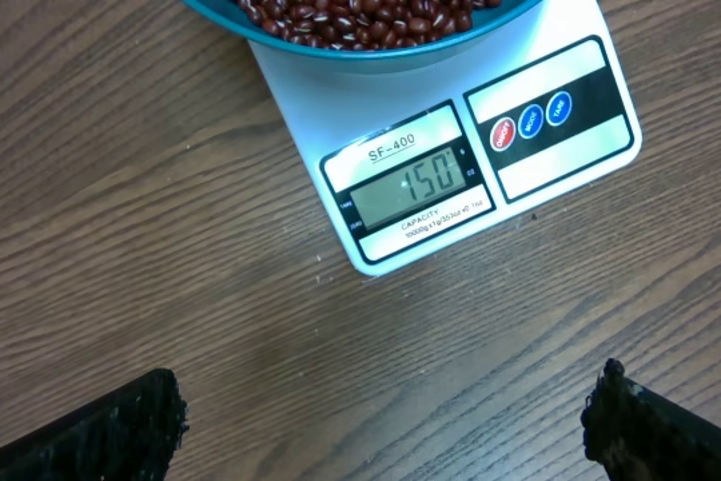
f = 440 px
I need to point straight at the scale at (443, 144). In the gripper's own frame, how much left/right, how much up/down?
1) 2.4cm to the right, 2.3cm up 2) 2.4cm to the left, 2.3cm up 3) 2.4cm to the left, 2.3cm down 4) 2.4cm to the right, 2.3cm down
1)
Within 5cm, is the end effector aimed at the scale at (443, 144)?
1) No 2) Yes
2)
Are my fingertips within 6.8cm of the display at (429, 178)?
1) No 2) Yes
1)
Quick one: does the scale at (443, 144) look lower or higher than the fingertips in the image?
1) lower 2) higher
2)
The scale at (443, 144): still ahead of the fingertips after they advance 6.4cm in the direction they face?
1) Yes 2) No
1)
